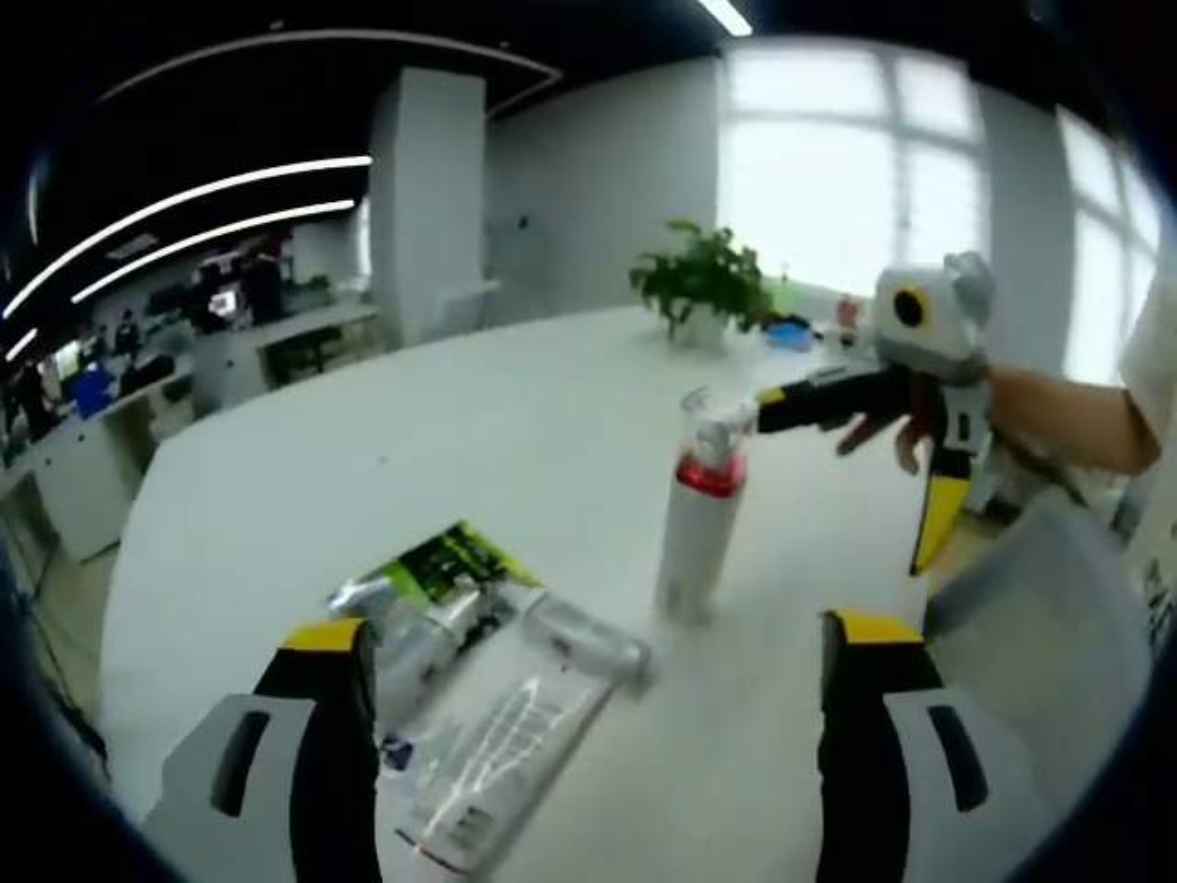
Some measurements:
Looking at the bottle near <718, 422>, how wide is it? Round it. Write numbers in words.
four centimetres

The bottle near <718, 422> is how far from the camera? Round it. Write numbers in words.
nineteen centimetres

